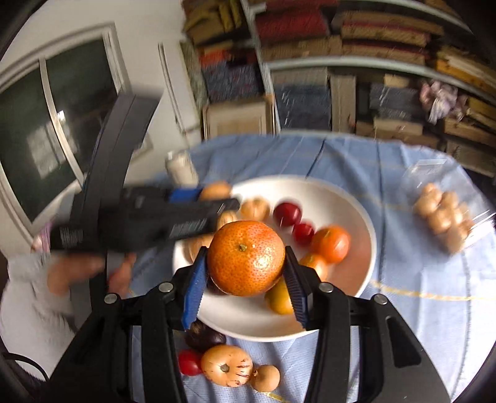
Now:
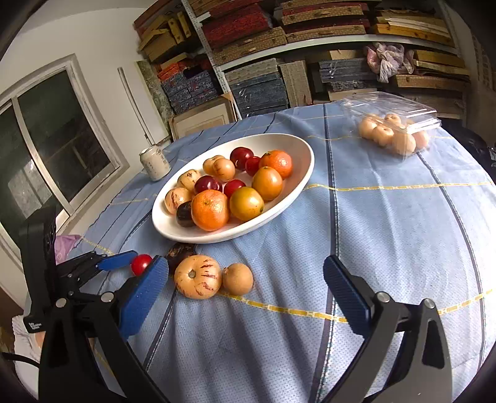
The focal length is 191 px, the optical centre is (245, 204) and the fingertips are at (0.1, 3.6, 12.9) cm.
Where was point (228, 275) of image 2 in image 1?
[258, 380]
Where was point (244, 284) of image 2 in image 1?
[270, 387]
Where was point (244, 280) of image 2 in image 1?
[271, 385]
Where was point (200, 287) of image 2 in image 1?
[232, 383]
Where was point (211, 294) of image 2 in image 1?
[238, 386]
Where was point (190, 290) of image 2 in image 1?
[220, 382]
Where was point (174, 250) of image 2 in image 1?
[197, 326]
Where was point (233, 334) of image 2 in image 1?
out of view
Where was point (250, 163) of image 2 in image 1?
[299, 231]
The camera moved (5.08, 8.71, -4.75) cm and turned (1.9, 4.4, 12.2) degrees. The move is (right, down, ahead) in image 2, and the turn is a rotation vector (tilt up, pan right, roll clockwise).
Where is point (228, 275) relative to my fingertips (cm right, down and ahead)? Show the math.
Match in image 1: (258, 380)
Lens distortion: too large to triangulate
Depth by eye ≈ 15.4 cm
Right of the camera ≈ -1.4 cm
Down from the camera ≈ 6.1 cm
From the fingertips = (right, down, depth) - fingertips = (-1.4, 6.1, 15.4) - (0.1, 3.6, 12.9) = (-1.5, 2.5, 2.5) cm
Would the fingertips close on that exact spot? no
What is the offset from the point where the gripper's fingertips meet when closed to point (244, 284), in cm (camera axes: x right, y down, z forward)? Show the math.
Match in image 1: (270, 387)
Lens distortion: too large to triangulate
Depth by eye ≈ 15.0 cm
Right of the camera ≈ -0.1 cm
Down from the camera ≈ 6.7 cm
From the fingertips = (right, down, depth) - fingertips = (-0.1, 6.7, 15.0) - (0.1, 3.6, 12.9) = (-0.2, 3.1, 2.1) cm
Would the fingertips close on that exact spot? no
